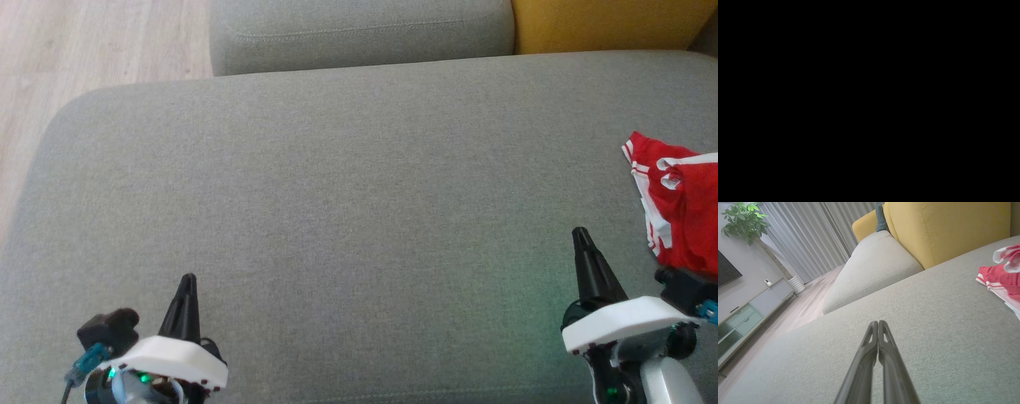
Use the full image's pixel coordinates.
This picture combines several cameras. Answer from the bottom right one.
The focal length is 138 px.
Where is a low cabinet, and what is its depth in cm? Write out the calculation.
Location: (739, 320)
Edge pixels: (728, 315), (748, 336)
Apparent size = sqrt((748 - 728)^2 + (336 - 315)^2) = 29 px
True size: about 37.1 cm
Distance from the camera = focal length * true size / apparent size = 138 * 37.1 / 29 = 176.5 cm
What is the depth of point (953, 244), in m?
0.486
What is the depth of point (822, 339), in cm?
37.2
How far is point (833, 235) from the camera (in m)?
3.355
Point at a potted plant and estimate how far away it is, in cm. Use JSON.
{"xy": [745, 221], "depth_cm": 244.5}
